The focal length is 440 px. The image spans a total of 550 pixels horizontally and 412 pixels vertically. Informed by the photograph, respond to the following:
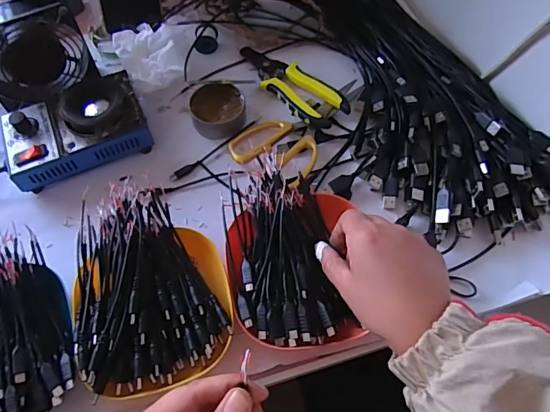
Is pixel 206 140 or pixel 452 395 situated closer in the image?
pixel 452 395

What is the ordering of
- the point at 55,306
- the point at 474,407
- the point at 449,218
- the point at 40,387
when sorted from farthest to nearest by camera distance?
the point at 449,218
the point at 55,306
the point at 40,387
the point at 474,407

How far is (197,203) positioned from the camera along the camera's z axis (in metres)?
0.47

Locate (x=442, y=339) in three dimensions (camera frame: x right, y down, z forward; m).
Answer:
(0.108, 0.086, 0.296)

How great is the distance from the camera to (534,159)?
44.2 centimetres

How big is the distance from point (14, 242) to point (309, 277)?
27.6 centimetres

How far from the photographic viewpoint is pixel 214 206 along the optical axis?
467 millimetres

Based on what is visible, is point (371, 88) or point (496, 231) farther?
point (371, 88)

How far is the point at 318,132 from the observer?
49.9 cm

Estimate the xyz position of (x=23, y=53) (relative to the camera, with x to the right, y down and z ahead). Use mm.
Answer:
(-286, -173, 487)

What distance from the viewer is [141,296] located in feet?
1.23

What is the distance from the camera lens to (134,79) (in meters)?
0.50

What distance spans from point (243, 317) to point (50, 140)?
0.920ft

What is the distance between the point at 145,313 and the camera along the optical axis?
370 mm

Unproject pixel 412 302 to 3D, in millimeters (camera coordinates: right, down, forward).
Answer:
(93, 66, 311)

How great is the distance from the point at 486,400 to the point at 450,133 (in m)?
0.28

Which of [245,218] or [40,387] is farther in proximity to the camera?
[245,218]

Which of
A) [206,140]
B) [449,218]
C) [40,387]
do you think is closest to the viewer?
[40,387]

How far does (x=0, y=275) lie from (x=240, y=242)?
0.715 feet

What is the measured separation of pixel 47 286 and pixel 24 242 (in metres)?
0.05

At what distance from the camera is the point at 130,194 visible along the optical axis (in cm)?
41.5

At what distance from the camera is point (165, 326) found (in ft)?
1.22

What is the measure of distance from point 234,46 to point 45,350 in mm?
421
